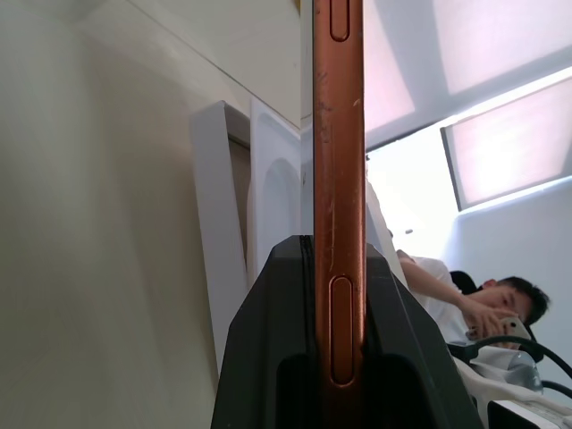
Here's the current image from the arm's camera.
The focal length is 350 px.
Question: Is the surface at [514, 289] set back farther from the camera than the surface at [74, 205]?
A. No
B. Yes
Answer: B. Yes

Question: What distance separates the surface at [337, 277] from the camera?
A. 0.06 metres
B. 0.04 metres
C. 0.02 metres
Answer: A. 0.06 metres

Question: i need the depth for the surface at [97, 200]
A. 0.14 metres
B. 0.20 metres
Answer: A. 0.14 metres

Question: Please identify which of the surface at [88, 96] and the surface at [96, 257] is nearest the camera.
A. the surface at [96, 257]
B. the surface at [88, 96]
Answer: A. the surface at [96, 257]

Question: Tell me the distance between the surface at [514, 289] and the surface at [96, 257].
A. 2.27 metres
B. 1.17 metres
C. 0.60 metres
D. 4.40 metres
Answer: B. 1.17 metres

